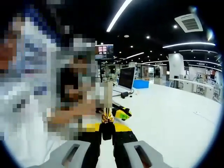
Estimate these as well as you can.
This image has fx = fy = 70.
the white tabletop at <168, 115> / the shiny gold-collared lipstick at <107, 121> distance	366 millimetres
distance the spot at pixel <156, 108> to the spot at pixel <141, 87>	559 millimetres
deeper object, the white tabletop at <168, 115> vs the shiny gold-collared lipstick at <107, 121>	the white tabletop
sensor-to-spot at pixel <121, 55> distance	5062 millimetres
